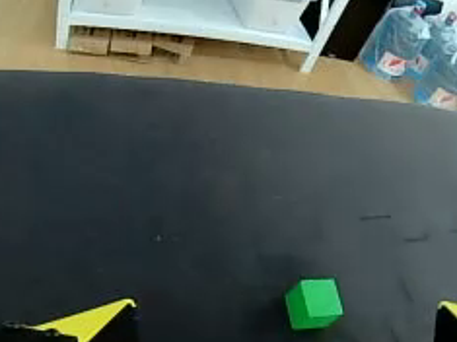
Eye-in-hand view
Prompt: Say the green cube @ (316, 306) is blown leftward. Does it drift toward the edge or the middle of the image?
Response: the middle

Prompt: Would someone who claims the green cube @ (316, 306) lies right of the image centre be mistaken?
Response: no

